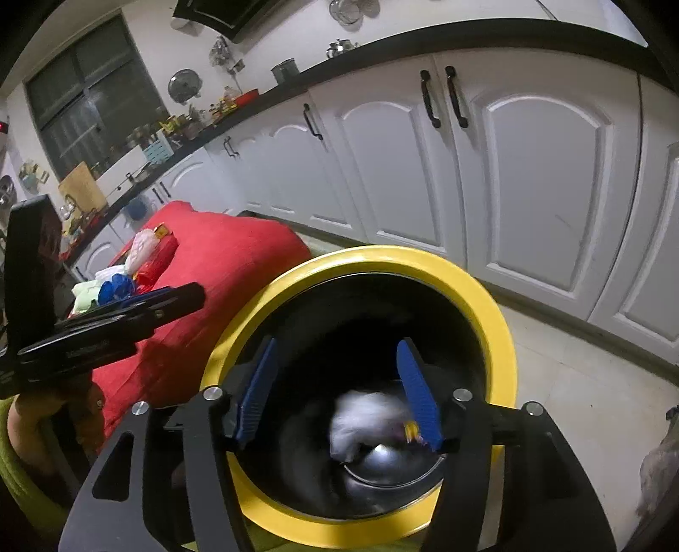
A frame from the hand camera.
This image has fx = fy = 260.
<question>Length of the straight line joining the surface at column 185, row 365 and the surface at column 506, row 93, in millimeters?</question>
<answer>About 602 millimeters apart.</answer>
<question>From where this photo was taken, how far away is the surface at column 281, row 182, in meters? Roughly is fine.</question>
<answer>The camera is 1.11 meters from the surface at column 281, row 182.</answer>
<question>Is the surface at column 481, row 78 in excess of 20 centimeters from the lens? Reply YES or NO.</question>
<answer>YES</answer>
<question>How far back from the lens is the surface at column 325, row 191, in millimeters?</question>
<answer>Somewhere near 929 millimeters.</answer>
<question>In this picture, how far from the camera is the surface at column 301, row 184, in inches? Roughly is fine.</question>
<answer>The surface at column 301, row 184 sits about 40 inches away.</answer>
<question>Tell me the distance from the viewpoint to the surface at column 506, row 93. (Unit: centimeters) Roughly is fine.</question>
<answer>Maybe 29 centimeters.</answer>
